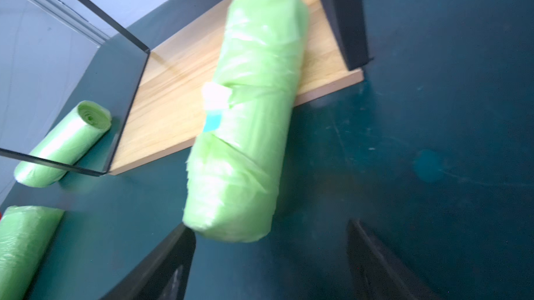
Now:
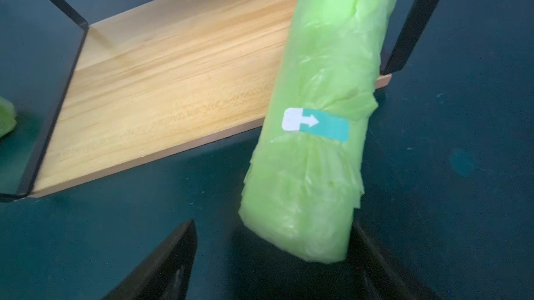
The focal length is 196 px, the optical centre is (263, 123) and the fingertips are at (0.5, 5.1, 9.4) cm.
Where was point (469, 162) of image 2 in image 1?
[438, 166]
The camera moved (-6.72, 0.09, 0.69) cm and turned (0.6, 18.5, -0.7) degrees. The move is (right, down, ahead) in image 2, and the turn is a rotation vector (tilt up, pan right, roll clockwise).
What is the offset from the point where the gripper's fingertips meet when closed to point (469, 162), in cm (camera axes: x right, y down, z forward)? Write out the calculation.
Same point in image 1: (438, 166)
Lens distortion: small
Without the rotation = (438, 166) rotated by (-0.6, -18.5, 0.7) degrees = (347, 161)
Disparity in x = 347 − 469 = -122 px
Pixels from centre = 347 − 263 = 84 px
Depth = (focal length × move right − pixels from centre × move ahead) / disparity = (196 × (-6.72) − 84 × 0.69) / (-122) = (-1317.12 − 57.96) / (-122) = -1375.08 / (-122) = 11.3 cm
Right of the camera ≈ 11.9 cm
Down from the camera ≈ 2.1 cm
Offset = (right, down, depth) − fingertips = (11.9, 2.1, 11.3) − (0.5, 5.1, 9.4) = (11.4, -3.0, 1.9) cm
Between the fingers? no
